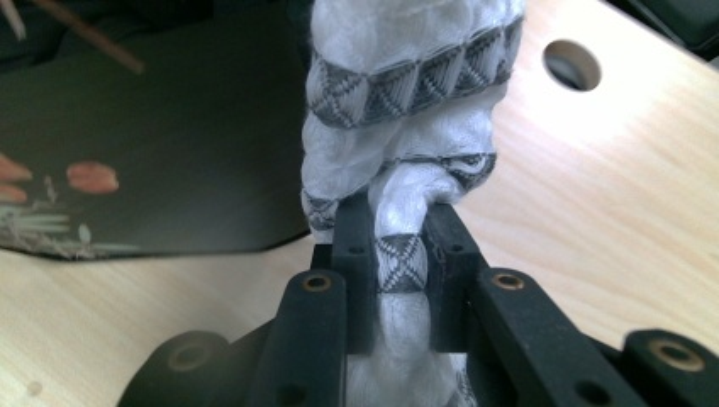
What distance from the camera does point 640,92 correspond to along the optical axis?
0.29 metres

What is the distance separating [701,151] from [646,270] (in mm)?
119

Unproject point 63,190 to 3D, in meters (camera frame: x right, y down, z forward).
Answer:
(-0.106, -0.004, 0.132)

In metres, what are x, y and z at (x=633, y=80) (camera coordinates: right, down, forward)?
(0.221, -0.099, 0.295)

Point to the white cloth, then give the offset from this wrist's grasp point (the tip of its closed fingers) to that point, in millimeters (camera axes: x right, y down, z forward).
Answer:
(407,102), offset (2, -29, -31)

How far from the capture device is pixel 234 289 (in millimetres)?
198

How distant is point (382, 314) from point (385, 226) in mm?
20

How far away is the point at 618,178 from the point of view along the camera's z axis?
0.26 meters

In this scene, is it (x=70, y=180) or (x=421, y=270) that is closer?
(x=421, y=270)

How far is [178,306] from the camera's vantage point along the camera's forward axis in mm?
191

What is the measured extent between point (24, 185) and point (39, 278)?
0.292ft

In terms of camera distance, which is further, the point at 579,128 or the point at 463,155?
the point at 579,128

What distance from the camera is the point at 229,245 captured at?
19.9 centimetres

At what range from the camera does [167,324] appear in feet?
0.61

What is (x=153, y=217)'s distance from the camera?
16.0cm

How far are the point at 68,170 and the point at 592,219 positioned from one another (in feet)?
0.93

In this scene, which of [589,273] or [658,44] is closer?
[589,273]

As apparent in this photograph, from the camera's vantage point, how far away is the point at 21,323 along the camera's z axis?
178 millimetres
